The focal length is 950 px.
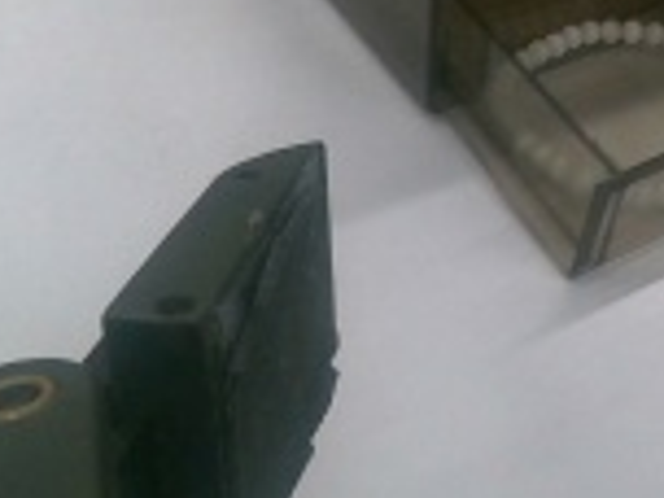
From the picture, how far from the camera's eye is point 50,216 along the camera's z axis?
217mm

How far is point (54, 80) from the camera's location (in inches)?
9.67

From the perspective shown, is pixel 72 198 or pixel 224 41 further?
pixel 224 41

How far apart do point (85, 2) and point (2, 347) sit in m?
0.109

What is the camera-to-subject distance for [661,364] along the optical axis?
7.23 inches

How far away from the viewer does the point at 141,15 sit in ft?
0.857

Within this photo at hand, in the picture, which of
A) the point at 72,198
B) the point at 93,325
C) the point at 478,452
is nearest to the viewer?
the point at 478,452

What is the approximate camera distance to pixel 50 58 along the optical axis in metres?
0.251

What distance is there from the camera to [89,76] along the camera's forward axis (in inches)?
9.68

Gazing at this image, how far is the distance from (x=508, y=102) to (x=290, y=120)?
57 mm

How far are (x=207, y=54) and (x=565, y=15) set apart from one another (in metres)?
0.092

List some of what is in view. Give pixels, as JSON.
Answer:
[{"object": "bead bracelet", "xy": [644, 89]}]

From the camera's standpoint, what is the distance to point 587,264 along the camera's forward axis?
19.5 cm

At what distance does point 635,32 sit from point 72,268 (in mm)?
148

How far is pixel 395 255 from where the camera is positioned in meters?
0.205

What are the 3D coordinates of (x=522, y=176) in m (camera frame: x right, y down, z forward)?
(0.042, -0.016, 0.207)

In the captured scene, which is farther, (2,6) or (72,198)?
(2,6)

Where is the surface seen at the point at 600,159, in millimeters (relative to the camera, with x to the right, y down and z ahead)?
(52, -17, 177)
